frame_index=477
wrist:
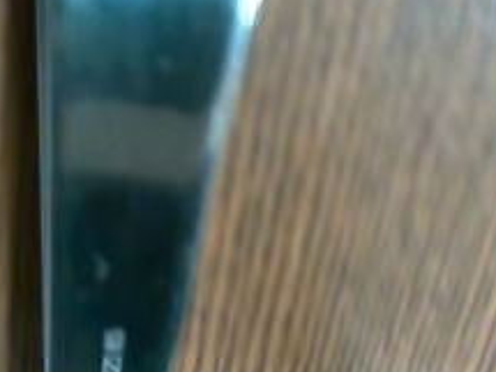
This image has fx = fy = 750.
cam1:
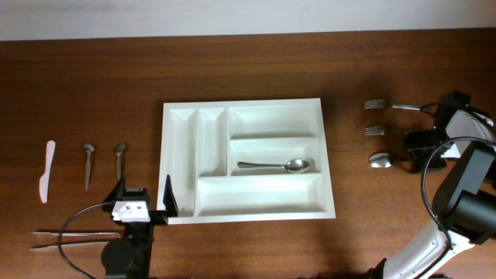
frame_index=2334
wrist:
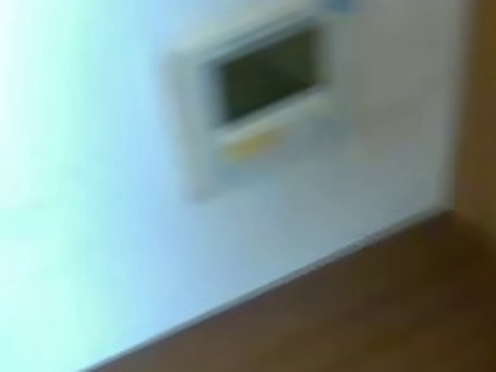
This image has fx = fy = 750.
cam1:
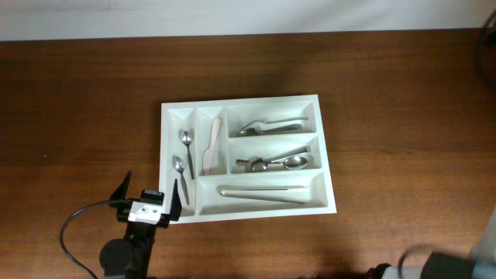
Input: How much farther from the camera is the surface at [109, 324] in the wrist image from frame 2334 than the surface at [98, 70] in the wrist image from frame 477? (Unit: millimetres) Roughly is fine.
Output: 512 millimeters.
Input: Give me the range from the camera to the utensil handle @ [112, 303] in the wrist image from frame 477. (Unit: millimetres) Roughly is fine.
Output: 77 millimeters.
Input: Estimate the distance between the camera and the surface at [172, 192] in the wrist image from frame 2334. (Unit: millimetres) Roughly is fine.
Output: 530 millimeters.
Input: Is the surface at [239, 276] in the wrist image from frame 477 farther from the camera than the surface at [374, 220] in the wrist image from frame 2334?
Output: No.
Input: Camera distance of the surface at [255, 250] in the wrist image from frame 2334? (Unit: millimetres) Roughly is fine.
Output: 610 millimeters.
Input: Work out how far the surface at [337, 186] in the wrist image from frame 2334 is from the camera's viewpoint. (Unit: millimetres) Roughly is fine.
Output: 610 millimeters.
